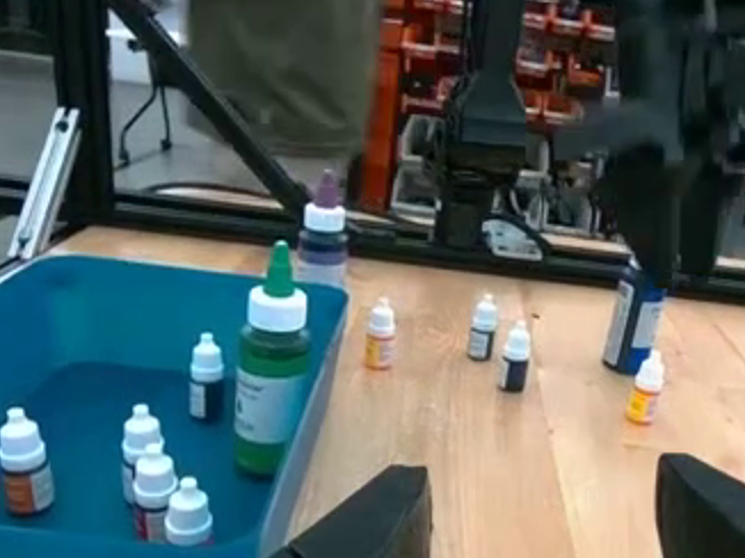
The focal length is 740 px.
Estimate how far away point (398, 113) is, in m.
2.447
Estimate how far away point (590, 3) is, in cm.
210.9
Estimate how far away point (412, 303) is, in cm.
63.5
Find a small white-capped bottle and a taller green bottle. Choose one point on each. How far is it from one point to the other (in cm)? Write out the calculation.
Small white-capped bottle: pixel (21, 444), depth ≈ 30.9 cm
Taller green bottle: pixel (275, 337), depth ≈ 34.4 cm
Gap in the image plane ≈ 10.8 cm
Depth gap = 34.4 − 30.9 = 3.5 cm
Distance = √(gap in the image plane² + depth gap²) = √(10.8² + 3.5²) = 11.4 cm
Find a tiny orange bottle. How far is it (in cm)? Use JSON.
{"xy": [650, 373], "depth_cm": 48.1}
